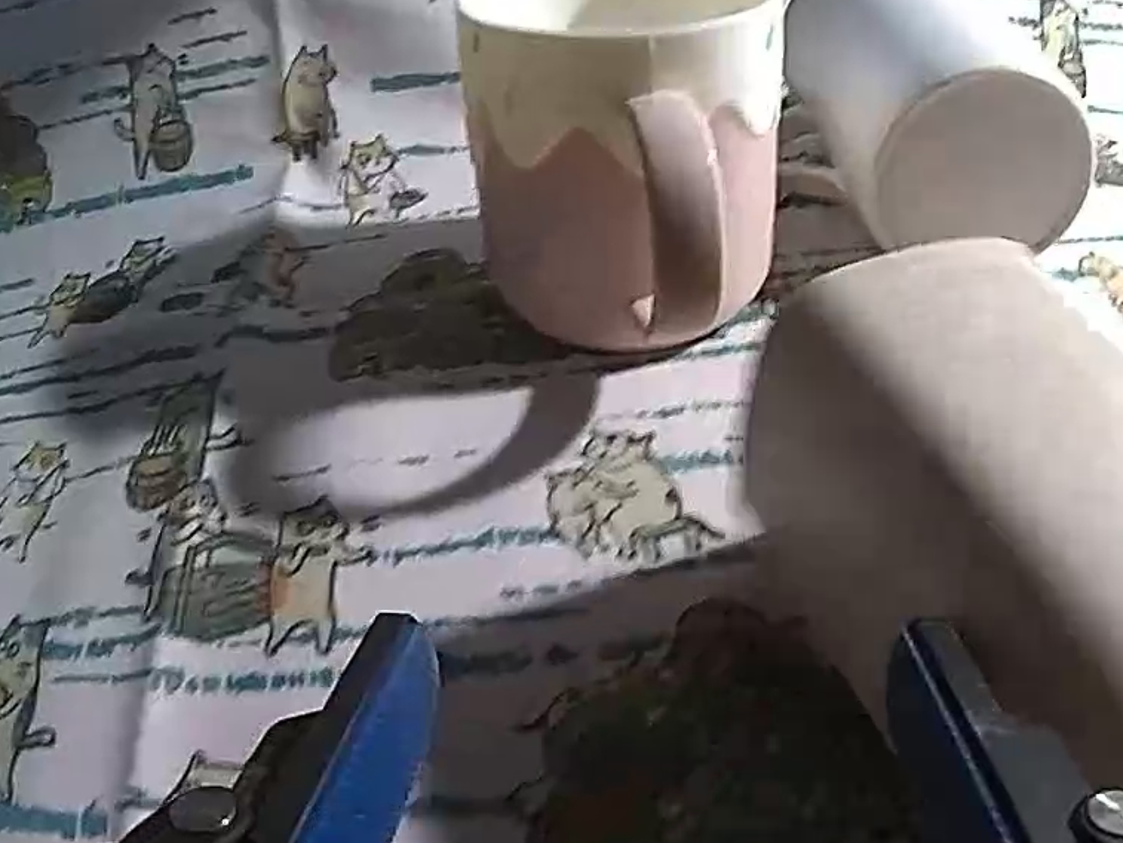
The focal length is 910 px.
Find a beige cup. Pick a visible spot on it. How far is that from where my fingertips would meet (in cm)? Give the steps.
Where the fingertips would meet: at (654, 633), depth ≈ 13.1 cm
Beige cup: at (623, 77), depth ≈ 18.6 cm
Forward = object depth - fingertip depth = 18.6 - 13.1 = 5.5 cm
Right of the fingertips ≈ -0.7 cm
Down from the fingertips ≈ -10.3 cm
Distance = √(forward² + right² + down²) = √(5.5² + (-0.7)² + (-10.3)²) = 11.7 cm
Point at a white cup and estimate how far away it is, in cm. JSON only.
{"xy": [944, 117], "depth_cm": 22.8}
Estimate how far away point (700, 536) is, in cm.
19.6
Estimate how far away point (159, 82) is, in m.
0.30
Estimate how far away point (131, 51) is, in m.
0.29
